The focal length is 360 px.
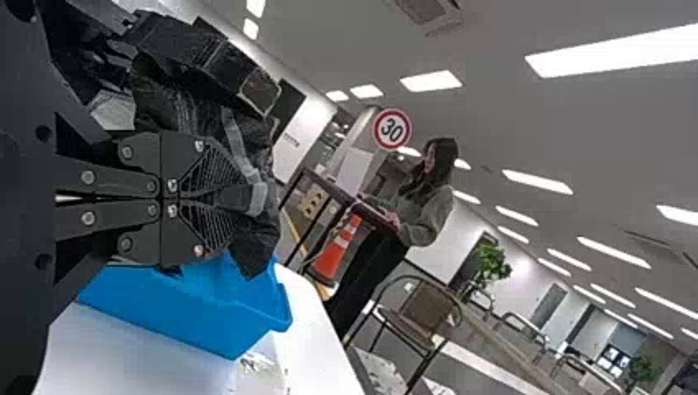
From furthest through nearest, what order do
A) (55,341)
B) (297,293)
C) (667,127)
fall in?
(667,127)
(297,293)
(55,341)

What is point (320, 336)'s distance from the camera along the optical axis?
0.608 metres

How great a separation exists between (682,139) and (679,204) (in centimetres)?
103.6

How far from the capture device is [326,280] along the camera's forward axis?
3.385m

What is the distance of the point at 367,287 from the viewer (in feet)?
6.469

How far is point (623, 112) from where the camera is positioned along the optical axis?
2.754 meters

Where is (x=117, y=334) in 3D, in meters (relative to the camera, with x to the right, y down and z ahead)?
(-0.225, 0.133, 0.338)

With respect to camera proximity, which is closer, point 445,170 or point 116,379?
point 116,379

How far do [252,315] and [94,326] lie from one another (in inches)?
5.61

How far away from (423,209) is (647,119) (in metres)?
2.049

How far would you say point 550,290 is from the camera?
6.017 m

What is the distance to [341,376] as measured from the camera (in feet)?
1.736

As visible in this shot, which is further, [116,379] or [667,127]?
[667,127]

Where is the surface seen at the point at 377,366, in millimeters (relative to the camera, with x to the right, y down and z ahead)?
(167, 1194, 2496)

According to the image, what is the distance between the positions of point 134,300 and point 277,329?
145mm

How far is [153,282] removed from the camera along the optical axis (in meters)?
0.341

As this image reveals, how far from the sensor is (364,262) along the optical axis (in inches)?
78.94

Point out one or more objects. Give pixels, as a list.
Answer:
- crumpled black package [251,152]
